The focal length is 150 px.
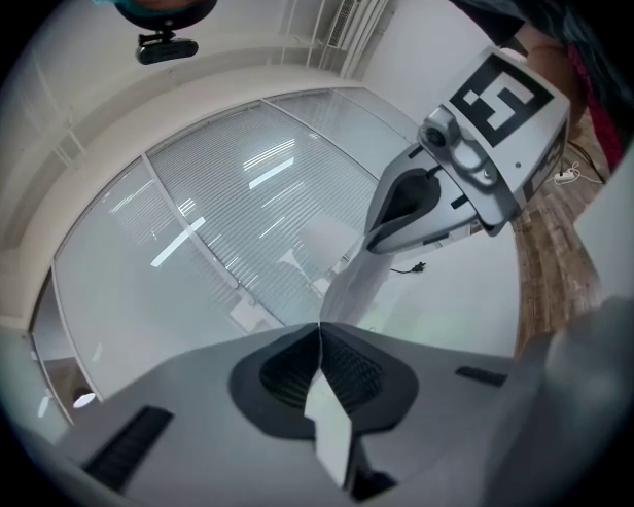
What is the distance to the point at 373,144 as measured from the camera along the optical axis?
99.1cm

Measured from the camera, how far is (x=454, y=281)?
245 mm

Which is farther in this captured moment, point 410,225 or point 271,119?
point 271,119

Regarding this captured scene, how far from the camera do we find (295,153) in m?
0.777

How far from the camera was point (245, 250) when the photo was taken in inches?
23.22

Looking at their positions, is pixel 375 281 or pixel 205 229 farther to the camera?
pixel 205 229

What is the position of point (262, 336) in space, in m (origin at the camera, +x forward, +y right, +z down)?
(0.084, -0.032, 0.050)

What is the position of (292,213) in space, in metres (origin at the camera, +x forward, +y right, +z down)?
(0.679, -0.109, -0.181)

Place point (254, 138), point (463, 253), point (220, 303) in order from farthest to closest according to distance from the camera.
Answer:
point (254, 138)
point (220, 303)
point (463, 253)

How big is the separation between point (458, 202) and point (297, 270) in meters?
0.586

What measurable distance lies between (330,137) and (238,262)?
964mm

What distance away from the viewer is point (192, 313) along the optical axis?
47.3cm

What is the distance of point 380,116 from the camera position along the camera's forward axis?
1.235 metres

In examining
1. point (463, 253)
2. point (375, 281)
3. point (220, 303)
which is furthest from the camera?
point (220, 303)

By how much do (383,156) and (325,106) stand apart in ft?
2.311

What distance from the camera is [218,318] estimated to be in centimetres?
49.9

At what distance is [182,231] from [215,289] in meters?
0.289

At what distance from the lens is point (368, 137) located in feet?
3.319

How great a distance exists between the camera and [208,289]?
513mm

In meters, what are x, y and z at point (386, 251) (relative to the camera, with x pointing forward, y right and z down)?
(0.136, 0.064, -0.002)

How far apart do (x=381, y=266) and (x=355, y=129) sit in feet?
4.345

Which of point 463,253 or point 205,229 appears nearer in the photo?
point 463,253

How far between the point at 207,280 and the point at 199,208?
12.65 inches
